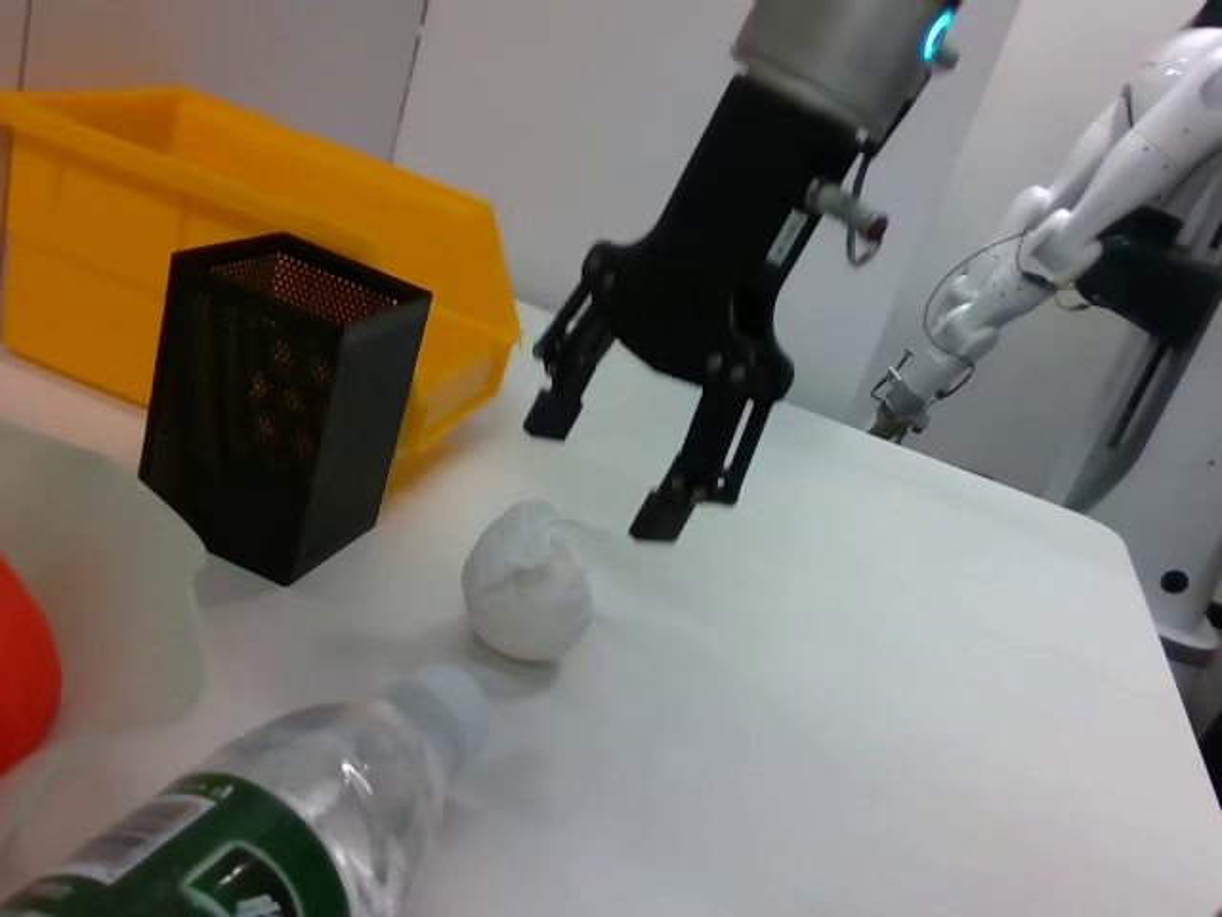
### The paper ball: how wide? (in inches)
roughly 1.8 in

